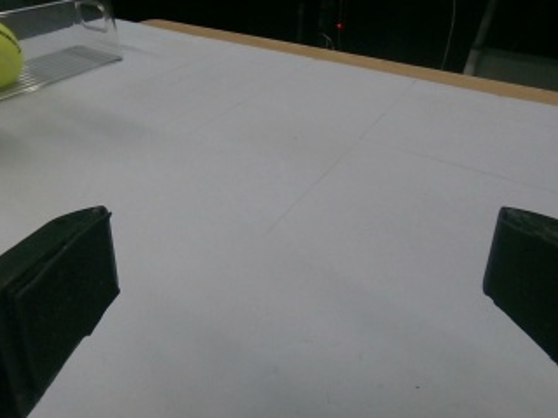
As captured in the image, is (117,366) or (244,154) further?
(244,154)

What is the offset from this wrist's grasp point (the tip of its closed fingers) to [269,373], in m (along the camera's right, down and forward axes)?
(-0.009, 0.060, 0.039)

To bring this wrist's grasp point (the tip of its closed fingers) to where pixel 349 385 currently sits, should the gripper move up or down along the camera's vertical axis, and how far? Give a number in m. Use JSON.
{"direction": "down", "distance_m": 0.063}

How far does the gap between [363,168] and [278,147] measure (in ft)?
0.218

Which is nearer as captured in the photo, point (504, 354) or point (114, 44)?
point (504, 354)

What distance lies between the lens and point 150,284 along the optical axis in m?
0.185

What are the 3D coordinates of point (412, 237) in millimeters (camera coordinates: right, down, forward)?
(75, 16, 215)

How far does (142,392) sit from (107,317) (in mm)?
42

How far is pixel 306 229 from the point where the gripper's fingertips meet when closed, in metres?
0.106

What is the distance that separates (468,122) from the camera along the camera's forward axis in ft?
1.061

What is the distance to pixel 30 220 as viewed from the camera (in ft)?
0.728

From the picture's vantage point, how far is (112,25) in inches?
16.50

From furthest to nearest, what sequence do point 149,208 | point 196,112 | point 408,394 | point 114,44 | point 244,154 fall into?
point 114,44 → point 196,112 → point 244,154 → point 149,208 → point 408,394

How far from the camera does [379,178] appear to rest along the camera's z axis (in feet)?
0.847

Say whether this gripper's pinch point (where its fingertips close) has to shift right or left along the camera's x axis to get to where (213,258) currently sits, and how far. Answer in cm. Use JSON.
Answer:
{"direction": "left", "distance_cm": 4.0}

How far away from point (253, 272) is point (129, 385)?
0.075m

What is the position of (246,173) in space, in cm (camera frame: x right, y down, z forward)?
(-2.2, -2.5, 26.2)

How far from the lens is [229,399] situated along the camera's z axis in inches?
5.64

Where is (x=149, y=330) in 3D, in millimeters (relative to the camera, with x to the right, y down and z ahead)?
(-57, 54, 165)

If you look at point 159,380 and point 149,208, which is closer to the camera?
point 159,380

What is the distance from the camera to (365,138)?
30.1 cm

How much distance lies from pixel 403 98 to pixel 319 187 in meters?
0.169

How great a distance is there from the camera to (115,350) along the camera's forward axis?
0.516 ft

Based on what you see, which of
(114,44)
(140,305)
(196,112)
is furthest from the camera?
(114,44)

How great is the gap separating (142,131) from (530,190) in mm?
288

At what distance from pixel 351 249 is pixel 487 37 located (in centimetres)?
151.7

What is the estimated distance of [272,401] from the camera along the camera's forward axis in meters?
0.143
